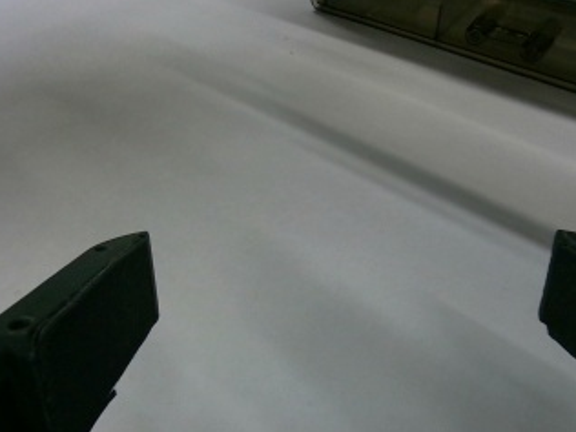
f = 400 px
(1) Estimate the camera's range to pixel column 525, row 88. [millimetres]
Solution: Approximately 174 mm
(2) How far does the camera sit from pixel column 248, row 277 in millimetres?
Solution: Approximately 141 mm
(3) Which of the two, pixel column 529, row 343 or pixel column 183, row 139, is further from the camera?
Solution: Pixel column 183, row 139
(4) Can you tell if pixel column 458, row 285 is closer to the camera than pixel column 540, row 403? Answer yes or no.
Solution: No
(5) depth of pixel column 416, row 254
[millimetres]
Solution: Approximately 135 mm
